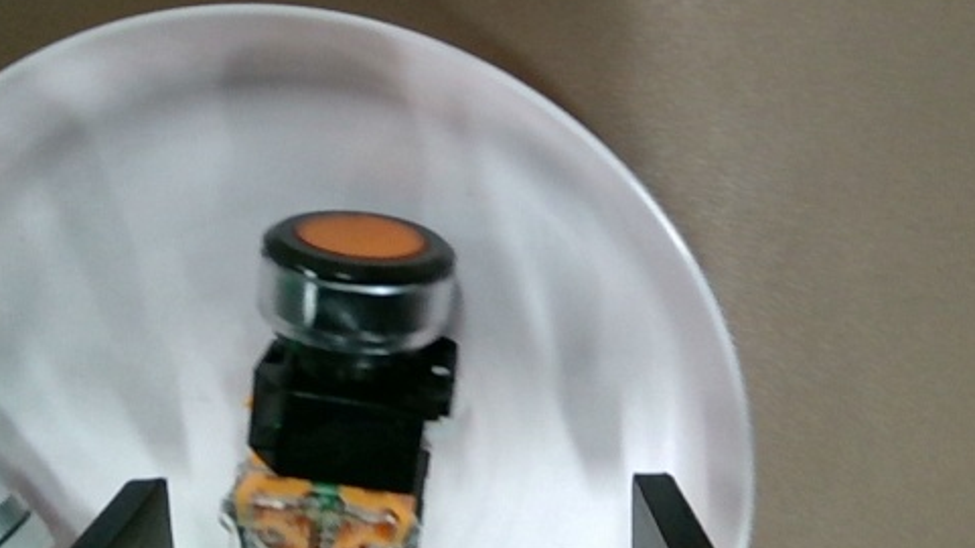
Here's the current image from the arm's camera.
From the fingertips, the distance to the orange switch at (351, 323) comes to 5.3 cm.
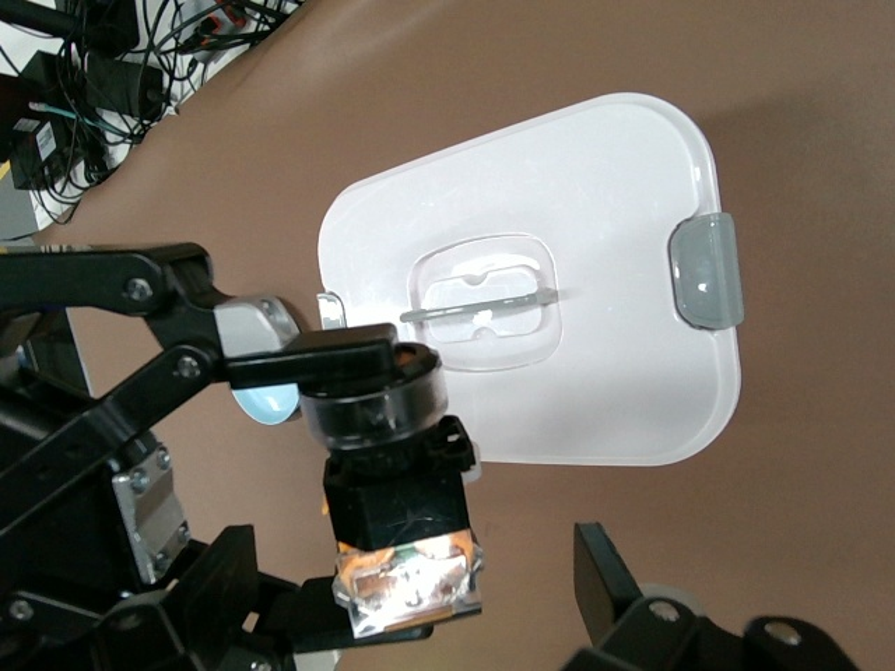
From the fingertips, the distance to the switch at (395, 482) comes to 2.2 cm.
